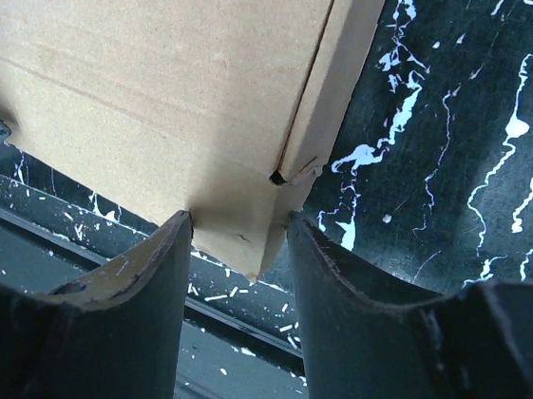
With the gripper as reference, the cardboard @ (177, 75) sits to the left.
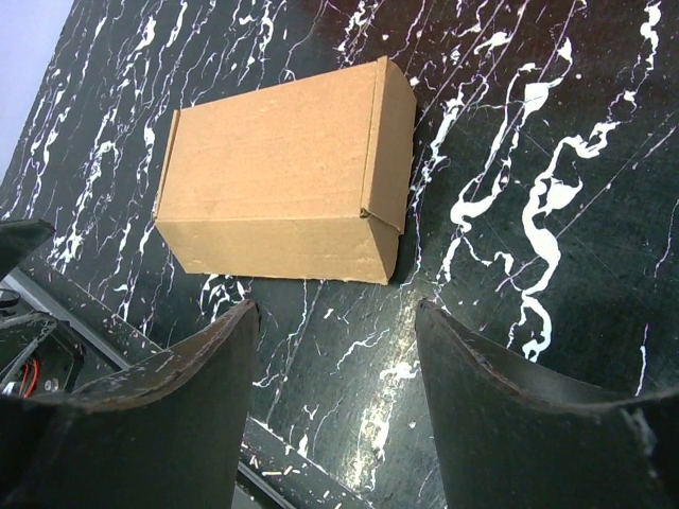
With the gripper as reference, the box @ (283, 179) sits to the left.
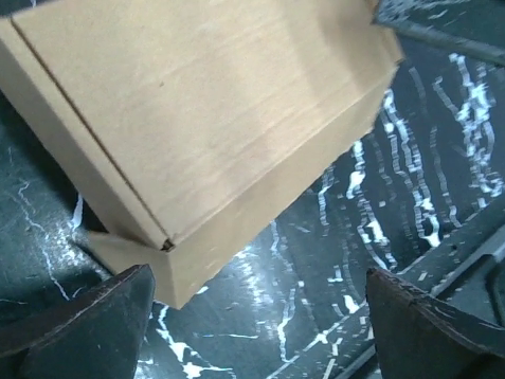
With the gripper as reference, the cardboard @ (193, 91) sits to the left.
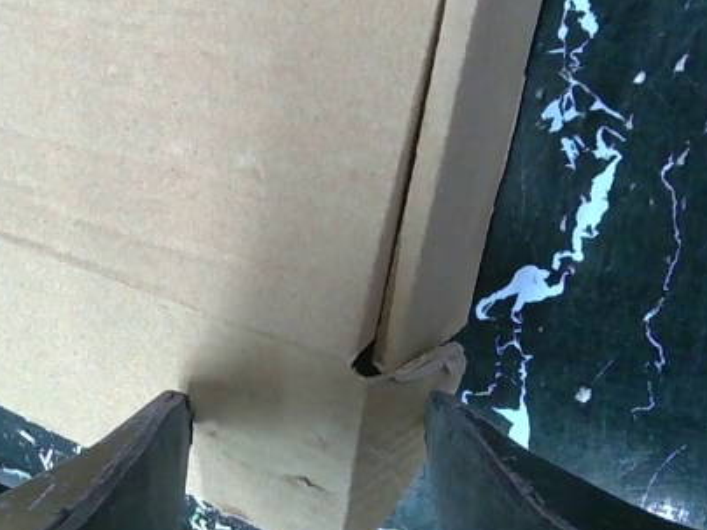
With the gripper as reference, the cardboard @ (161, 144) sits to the left.
